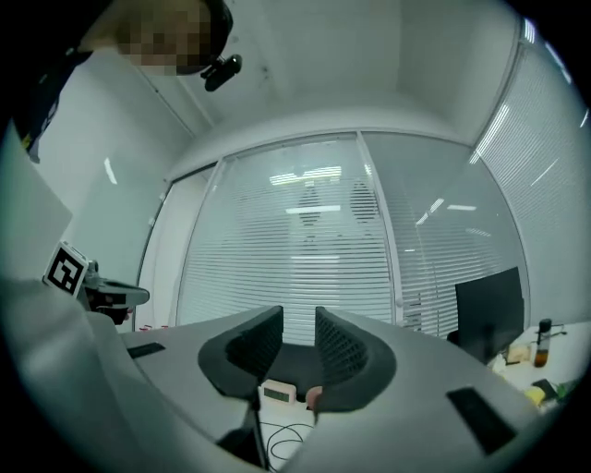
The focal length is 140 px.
**Question:** What distance separates the surface at (214,256) from the camera? Use a full sentence.
**Answer:** The surface at (214,256) has a depth from the camera of 82.5 cm.

**Question:** Tell me the distance from the viewpoint to the surface at (189,216). Use a full sentence.
**Answer:** The camera sees the surface at (189,216) at a depth of 112.8 cm.

**Question:** Please tell me the depth of the surface at (260,300) as seen from the camera. Use a full sentence.
**Answer:** The surface at (260,300) lies at roughly 65.9 cm from the camera.

**Question:** depth from camera for the surface at (328,230)
Use a full sentence.
**Answer:** The camera sees the surface at (328,230) at a depth of 72.5 cm.

**Question:** The surface at (344,233) and the surface at (275,125): which is further from the camera? Use a full sentence.
**Answer:** Comparing the surface at (275,125) and the surface at (344,233), the more distant object is the surface at (275,125).

